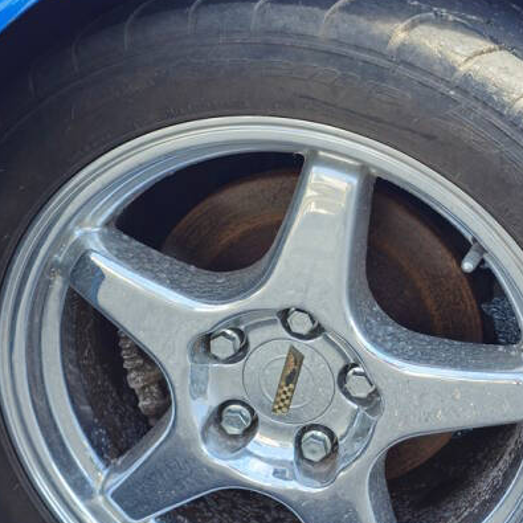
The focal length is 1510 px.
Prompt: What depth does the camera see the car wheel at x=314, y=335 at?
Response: around 113.9 centimetres

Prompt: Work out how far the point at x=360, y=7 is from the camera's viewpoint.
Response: around 107.1 centimetres

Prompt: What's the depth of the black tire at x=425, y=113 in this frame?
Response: around 105.2 centimetres

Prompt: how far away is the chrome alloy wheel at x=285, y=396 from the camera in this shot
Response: around 114.7 centimetres

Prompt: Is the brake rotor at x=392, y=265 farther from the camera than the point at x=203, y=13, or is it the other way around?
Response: the brake rotor at x=392, y=265

